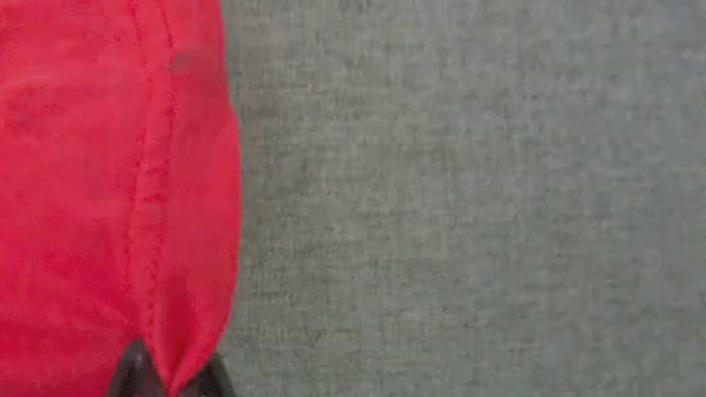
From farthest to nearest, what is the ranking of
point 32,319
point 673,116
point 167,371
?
point 673,116 → point 32,319 → point 167,371

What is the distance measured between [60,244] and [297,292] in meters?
0.051

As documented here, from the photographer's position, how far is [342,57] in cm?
14.6

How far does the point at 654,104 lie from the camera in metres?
0.159

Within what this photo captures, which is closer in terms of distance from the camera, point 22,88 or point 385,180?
point 22,88

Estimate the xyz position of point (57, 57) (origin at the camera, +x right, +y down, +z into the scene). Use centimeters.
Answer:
(-6.1, -3.1, 12.7)

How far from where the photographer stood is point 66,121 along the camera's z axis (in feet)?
0.401

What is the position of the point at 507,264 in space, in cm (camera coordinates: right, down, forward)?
(3.2, 1.4, 14.8)

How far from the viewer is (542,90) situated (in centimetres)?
15.4

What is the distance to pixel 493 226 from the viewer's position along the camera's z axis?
14.8cm

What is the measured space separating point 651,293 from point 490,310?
34 mm

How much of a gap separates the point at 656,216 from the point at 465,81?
0.049m

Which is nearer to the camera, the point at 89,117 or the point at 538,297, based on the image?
the point at 89,117

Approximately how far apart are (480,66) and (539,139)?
2.0cm

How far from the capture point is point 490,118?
0.151m

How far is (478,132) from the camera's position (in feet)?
0.491

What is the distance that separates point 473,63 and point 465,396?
0.071m

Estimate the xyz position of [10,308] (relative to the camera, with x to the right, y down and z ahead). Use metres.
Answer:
(-0.067, 0.021, 0.114)

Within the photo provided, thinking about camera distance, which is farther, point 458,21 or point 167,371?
point 458,21

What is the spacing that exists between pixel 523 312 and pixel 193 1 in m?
0.096

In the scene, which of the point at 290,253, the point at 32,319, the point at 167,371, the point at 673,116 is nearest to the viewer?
the point at 167,371

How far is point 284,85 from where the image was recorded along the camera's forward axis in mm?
142

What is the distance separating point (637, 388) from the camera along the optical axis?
0.151 metres
